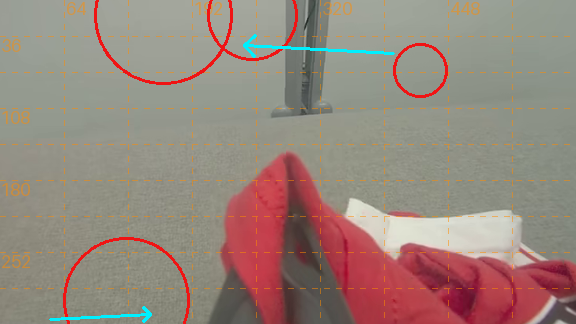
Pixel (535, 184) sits 312mm from the camera.
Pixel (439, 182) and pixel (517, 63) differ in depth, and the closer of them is pixel (439, 182).
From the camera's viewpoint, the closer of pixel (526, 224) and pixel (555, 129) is pixel (526, 224).
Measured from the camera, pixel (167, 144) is 378mm away.
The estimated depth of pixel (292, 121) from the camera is 418mm.
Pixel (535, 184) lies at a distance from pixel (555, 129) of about 126mm.
